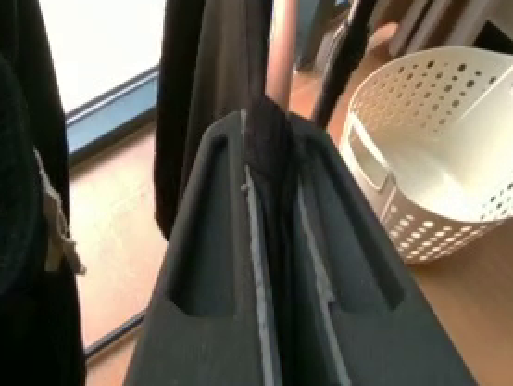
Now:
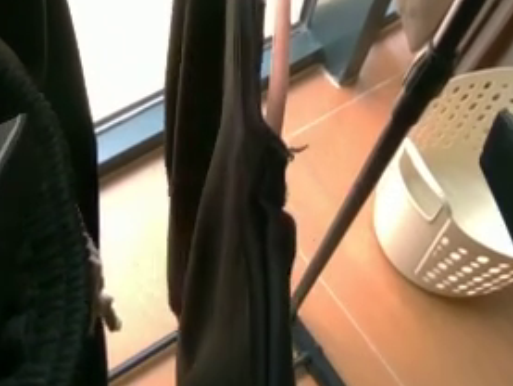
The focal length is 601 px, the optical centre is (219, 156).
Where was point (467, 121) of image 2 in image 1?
[415, 99]
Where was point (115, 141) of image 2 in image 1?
[84, 132]
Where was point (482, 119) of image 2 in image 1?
[428, 97]
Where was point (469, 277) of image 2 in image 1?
[419, 242]
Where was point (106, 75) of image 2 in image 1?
[72, 68]
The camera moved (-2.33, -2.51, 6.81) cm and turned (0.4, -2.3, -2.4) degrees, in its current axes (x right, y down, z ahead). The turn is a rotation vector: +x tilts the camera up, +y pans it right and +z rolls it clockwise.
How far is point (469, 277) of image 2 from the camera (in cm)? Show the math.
Match in image 1: (419, 242)
Lens distortion: small
Without the rotation = (419, 242) rotated by (-0.4, 2.3, 2.4) degrees = (442, 256)
Shift in x = 442 − 469 = -27 px
Pixels from centre = 442 − 219 = 223 px
Depth = (focal length × move right − pixels from centre × move ahead) ÷ shift = (601 × (-2.33) − 223 × 6.81) ÷ (-27) = (-1400.33 − 1518.63) ÷ (-27) = -2918.96 ÷ (-27) = 108.1 cm
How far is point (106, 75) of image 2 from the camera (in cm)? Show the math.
Match in image 1: (72, 68)
Lens distortion: small
Without the rotation = (72, 68) rotated by (-0.4, 2.3, 2.4) degrees = (101, 68)
Shift in y = 68 − 75 = -7 px, too small to triangulate
Estimated depth ≈ 124.3 cm
